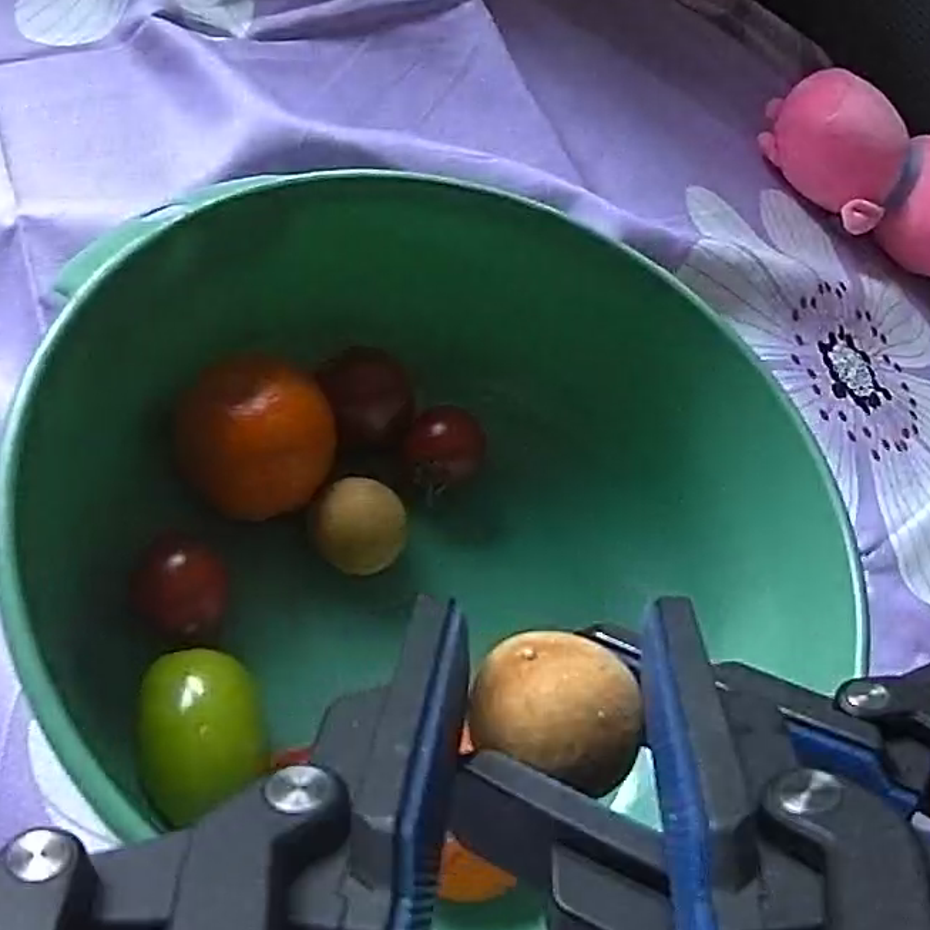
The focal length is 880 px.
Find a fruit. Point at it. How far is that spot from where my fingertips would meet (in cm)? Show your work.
Where the fingertips would meet: pixel (563, 636), depth ~ 13.1 cm
Fruit: pixel (257, 436), depth ~ 21.4 cm
Ahead = object depth - fingertip depth = 21.4 - 13.1 = 8.3 cm
Right of the fingertips ~ -7.8 cm
Down from the fingertips ~ -2.8 cm
Straight-line distance = sqrt(ahead**2 + right**2 + down**2) = sqrt(8.3**2 + (-7.8)**2 + (-2.8)**2) = 11.7 cm
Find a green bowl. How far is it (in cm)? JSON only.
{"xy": [651, 462], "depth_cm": 26.9}
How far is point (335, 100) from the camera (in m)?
0.353
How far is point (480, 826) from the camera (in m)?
0.105
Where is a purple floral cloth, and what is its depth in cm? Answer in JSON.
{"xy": [241, 19], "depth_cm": 35.8}
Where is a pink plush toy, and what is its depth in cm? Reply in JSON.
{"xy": [842, 147], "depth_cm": 48.1}
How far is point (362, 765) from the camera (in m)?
0.082
